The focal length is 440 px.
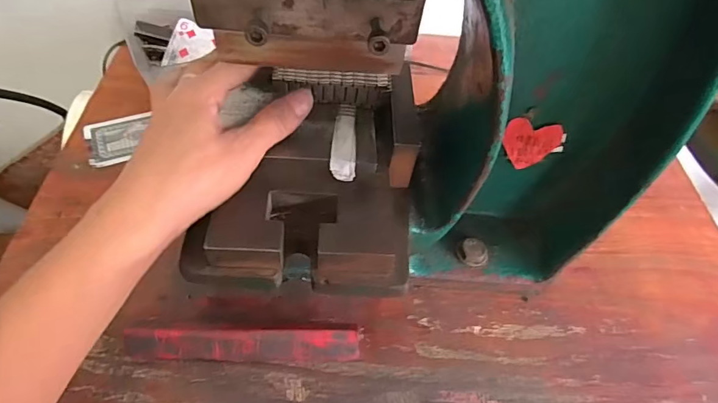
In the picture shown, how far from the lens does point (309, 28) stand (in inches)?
8.06

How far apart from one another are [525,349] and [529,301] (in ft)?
0.129

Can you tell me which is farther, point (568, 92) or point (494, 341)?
point (494, 341)

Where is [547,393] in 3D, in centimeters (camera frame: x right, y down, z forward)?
(13.0, 13.3, 30.7)

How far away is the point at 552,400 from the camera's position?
304 mm

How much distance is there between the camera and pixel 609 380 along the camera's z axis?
0.313 m

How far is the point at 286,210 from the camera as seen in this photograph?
10.78 inches

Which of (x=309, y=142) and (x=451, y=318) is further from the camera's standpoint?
(x=451, y=318)

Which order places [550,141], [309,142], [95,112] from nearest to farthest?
[309,142], [550,141], [95,112]

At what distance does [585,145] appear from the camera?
302mm

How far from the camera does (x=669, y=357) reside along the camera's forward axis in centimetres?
32.7

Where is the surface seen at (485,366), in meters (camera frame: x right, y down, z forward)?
(0.090, 0.117, 0.314)

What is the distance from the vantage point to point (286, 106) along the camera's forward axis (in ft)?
0.840

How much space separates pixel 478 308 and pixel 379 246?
125 millimetres

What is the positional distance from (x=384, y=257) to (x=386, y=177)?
50 millimetres

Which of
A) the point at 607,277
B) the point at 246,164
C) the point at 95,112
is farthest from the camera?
the point at 95,112

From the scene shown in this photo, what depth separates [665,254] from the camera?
38.4 cm

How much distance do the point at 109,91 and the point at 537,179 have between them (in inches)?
16.55

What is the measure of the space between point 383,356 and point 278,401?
0.247 feet

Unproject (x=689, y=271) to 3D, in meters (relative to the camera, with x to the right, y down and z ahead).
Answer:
(0.279, 0.059, 0.374)

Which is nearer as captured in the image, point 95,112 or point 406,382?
point 406,382

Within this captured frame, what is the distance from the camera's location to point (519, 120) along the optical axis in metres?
0.284

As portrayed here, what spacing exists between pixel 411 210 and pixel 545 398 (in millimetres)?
161
